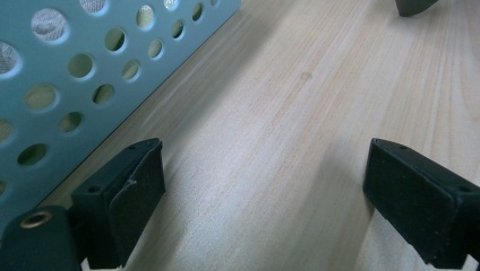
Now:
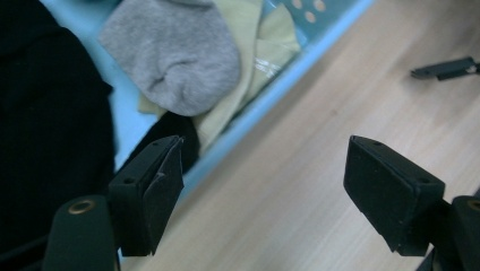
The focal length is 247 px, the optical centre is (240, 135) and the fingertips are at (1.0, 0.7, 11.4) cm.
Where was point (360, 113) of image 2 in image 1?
[349, 68]
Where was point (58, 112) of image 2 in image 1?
out of view
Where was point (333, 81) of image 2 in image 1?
[289, 41]
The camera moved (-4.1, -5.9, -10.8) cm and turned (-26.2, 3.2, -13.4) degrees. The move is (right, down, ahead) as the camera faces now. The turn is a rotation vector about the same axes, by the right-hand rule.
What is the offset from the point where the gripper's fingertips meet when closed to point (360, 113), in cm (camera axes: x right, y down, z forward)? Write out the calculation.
Same point in image 1: (349, 68)
Lens distortion: small
With the camera's turn undone = (349, 68) rotated by (26.2, -3.2, 13.4) degrees = (387, -40)
Shift in y = -40 - 113 = -153 px
Pixels from centre = -40 - 135 = -175 px
Depth = (focal length · move down - pixels from centre · move ahead) / shift = (247 · (-5.9) - (-175) · (-10.8)) / (-153) = (-1457.3 - 1890) / (-153) = -3347.3 / (-153) = 21.9 cm
Right of the camera ≈ 10.8 cm
Down from the camera ≈ -2.0 cm
From the fingertips = (right, down, depth) - fingertips = (10.8, -2.0, 21.9) - (1.0, 0.7, 11.4) = (9.8, -2.7, 10.5) cm
If I closed now, would that point be between the fingertips? no
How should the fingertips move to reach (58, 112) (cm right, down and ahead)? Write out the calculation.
Same point in image 1: out of view, so can't triangulate
Estimated depth ≈ 17.6 cm
Right of the camera = (x - centre x) · depth / focal length = (58 - 240) · 17.6 / 247 = -13.0 cm
Down from the camera = (y - centre y) · depth / focal length = (112 - 135) · 17.6 / 247 = -1.6 cm
From the fingertips = (right, down, depth) - fingertips = (-13.0, -1.6, 17.6) - (1.0, 0.7, 11.4) = (-14.0, -2.3, 6.2) cm
If I closed now, would that point be between the fingertips? no
